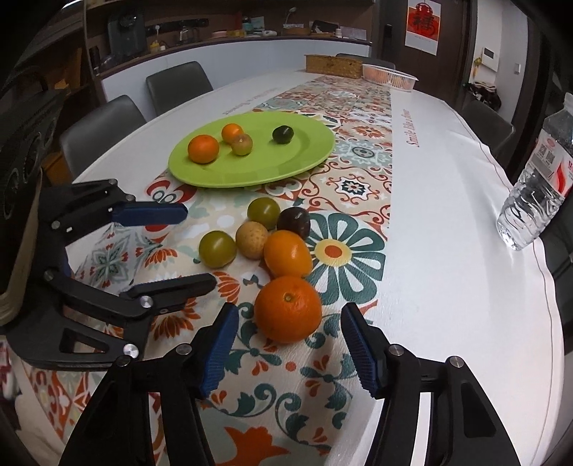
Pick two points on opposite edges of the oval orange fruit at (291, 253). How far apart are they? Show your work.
Real size ≈ 3.1 cm
Edge pixels: (263, 253), (309, 253)
Apparent size = 309 - 263 = 46 px
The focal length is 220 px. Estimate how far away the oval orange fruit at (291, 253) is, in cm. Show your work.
Depth = focal length · real size / apparent size = 220 · 3.1 / 46 = 14.8 cm
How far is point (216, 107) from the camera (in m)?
0.431
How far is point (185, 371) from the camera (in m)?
0.065
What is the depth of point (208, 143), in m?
0.229
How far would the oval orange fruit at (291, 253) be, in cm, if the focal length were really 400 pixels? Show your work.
Depth = focal length · real size / apparent size = 400 · 3.1 / 46 = 27.0 cm
